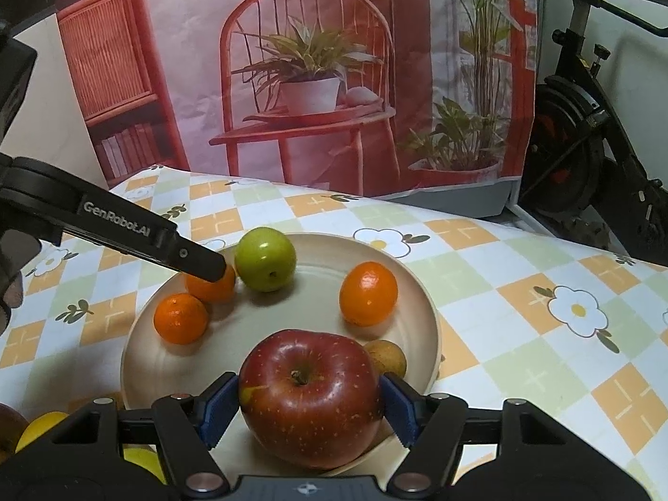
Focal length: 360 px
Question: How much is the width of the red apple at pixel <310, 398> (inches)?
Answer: 2.0 inches

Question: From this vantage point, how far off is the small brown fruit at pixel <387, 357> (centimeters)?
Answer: 18.1 centimeters

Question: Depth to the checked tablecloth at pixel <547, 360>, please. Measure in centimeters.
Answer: 19.0 centimeters

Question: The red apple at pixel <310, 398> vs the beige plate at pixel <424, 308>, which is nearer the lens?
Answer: The red apple

